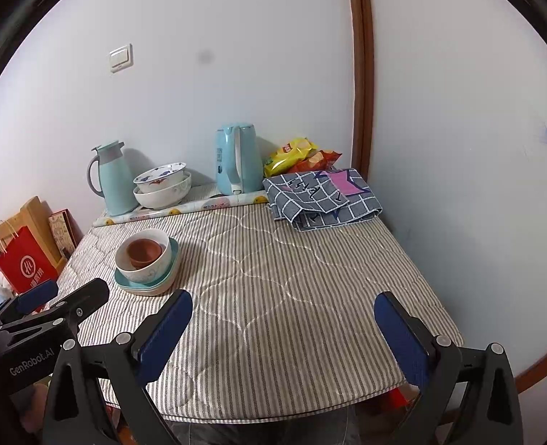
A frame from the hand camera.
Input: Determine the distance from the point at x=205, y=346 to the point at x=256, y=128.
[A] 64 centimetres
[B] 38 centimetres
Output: A
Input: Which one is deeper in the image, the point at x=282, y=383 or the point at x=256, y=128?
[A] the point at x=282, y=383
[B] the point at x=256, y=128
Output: B
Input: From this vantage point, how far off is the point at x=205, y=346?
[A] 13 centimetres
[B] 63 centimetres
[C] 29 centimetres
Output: C
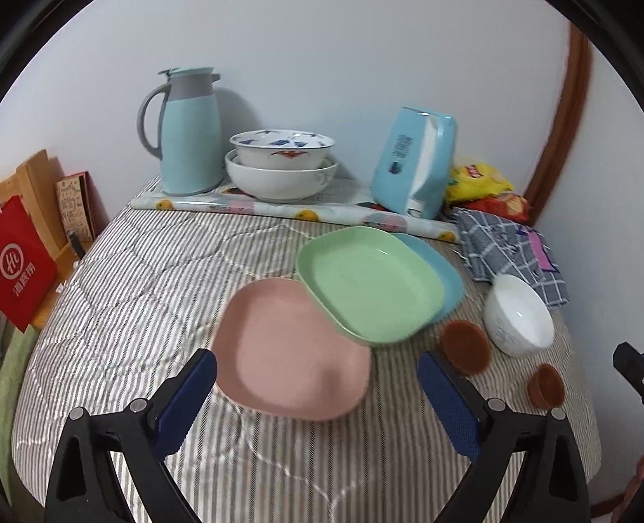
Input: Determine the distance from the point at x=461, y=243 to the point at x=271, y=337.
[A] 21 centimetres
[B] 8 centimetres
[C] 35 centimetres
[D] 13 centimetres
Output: C
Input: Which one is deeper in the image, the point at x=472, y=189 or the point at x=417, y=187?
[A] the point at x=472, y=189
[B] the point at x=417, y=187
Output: A
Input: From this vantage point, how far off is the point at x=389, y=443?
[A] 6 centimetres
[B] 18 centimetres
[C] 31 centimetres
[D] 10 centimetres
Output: B
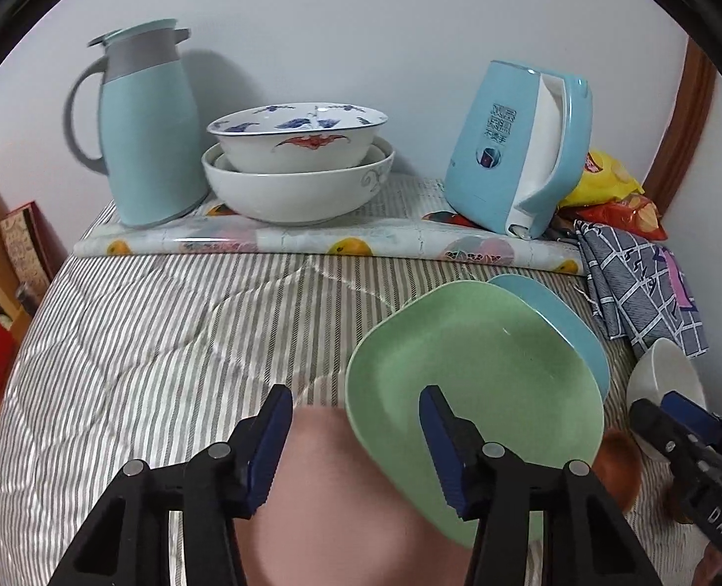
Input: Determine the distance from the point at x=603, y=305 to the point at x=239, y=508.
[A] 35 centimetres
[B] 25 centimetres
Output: A
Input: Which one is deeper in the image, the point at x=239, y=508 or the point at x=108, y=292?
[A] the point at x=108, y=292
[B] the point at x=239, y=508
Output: A
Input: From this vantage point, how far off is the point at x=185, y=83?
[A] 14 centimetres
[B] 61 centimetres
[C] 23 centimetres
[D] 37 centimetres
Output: C
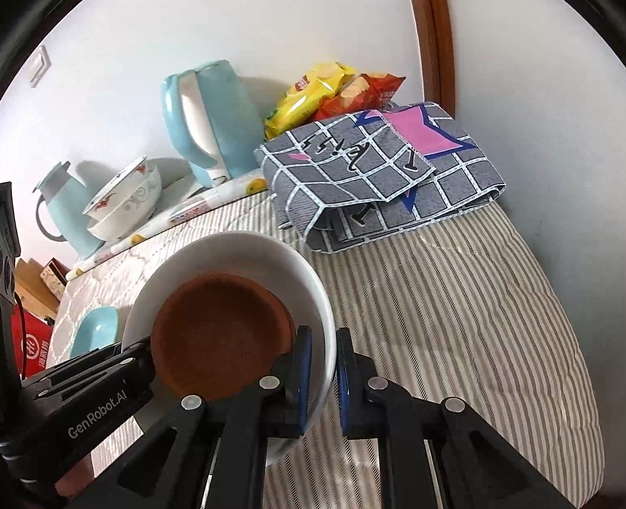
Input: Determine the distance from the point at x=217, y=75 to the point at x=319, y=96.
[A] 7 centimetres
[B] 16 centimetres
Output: B
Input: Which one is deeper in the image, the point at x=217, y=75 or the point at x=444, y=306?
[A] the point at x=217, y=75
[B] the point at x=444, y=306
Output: A
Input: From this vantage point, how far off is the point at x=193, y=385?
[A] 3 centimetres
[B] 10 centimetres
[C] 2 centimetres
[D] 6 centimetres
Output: B
